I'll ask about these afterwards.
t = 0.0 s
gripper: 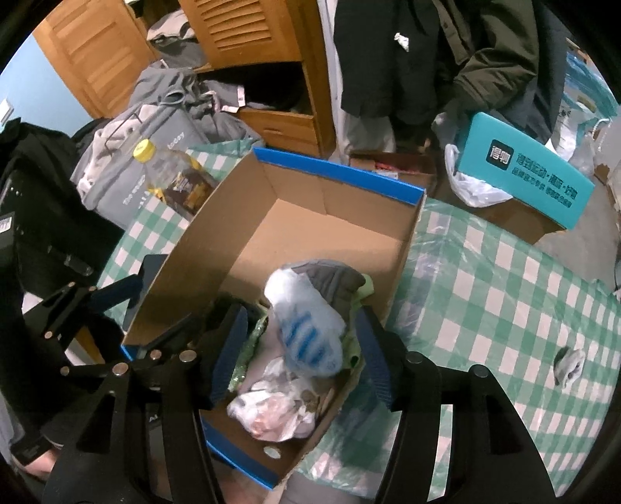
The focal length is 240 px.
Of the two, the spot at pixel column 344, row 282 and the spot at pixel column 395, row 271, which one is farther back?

the spot at pixel column 395, row 271

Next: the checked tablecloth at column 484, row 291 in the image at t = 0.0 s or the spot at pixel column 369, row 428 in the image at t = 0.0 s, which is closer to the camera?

the spot at pixel column 369, row 428 in the image at t = 0.0 s

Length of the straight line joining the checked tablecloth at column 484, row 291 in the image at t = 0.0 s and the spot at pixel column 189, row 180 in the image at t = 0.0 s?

42.6 centimeters

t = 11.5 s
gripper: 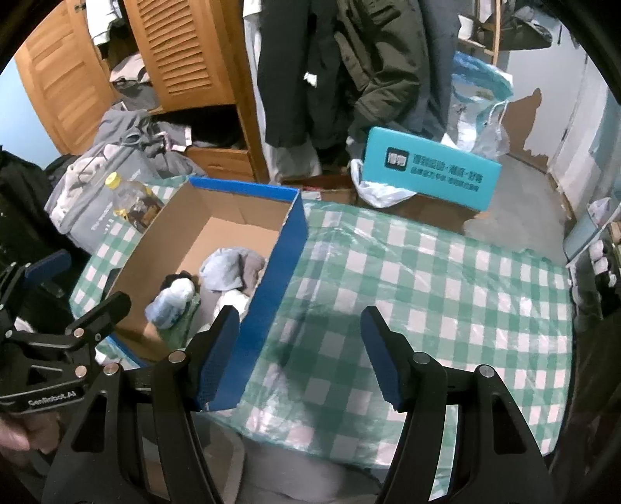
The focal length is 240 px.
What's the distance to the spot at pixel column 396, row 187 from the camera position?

52.6 centimeters

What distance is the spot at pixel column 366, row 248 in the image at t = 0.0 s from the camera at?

31.2 centimeters

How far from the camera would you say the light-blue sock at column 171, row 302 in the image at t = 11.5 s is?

31.2 centimeters

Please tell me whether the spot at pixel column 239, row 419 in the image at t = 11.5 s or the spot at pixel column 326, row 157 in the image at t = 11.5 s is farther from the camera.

the spot at pixel column 326, row 157 in the image at t = 11.5 s

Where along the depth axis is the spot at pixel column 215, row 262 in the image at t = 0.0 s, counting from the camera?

31.5 centimeters

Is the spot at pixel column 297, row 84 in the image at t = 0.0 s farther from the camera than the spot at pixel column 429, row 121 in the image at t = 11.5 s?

yes

